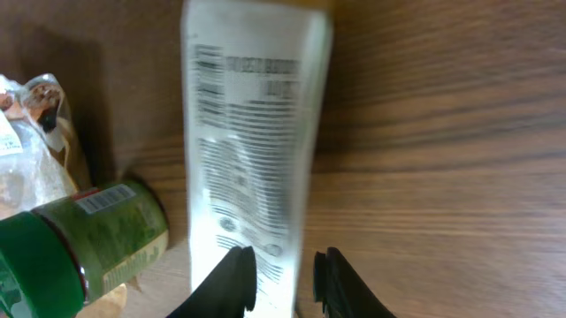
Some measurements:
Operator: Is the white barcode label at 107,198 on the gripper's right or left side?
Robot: Left.
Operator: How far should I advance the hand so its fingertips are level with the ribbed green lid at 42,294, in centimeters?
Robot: 2.5cm.
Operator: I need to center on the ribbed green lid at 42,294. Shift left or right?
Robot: Left.
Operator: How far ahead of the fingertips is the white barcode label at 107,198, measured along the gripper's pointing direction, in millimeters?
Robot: 82mm.
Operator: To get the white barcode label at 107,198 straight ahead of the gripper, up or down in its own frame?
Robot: Down.
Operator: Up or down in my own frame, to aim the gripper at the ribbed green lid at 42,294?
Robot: Down.
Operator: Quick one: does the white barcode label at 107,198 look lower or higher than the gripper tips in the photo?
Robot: Higher.
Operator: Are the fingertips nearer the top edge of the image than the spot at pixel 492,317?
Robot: Yes.
